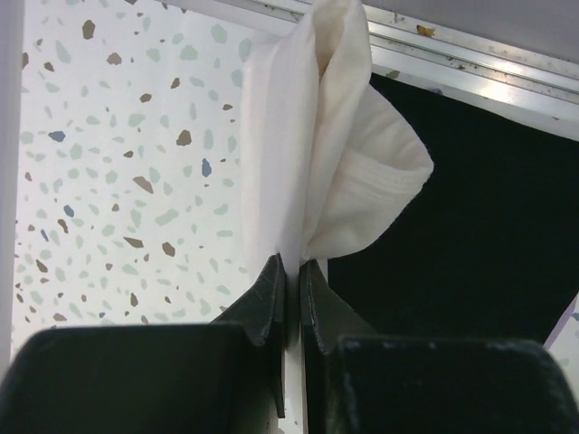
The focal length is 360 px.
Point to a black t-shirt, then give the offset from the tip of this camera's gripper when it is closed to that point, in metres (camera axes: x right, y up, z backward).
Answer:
(470, 235), offset (0.150, 0.007, -0.154)

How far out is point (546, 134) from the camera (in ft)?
0.94

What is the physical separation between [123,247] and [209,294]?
0.393ft

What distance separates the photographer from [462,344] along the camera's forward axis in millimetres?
33

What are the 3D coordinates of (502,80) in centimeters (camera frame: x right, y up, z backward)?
(18.5, 12.8, -31.6)

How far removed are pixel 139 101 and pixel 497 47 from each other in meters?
0.35

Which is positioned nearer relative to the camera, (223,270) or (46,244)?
(223,270)

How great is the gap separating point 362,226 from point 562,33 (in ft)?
0.97

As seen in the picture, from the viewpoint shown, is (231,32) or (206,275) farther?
(206,275)

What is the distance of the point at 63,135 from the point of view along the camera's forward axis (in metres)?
0.41

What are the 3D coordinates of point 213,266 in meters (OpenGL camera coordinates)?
(-0.096, -0.051, -0.414)

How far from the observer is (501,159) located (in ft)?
0.93

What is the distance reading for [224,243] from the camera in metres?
0.40

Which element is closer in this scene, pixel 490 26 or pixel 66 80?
pixel 490 26

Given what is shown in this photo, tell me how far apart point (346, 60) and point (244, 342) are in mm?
112

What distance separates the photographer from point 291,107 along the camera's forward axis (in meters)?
0.12

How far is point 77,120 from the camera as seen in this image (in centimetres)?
39.7

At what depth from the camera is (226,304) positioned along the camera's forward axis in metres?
0.42
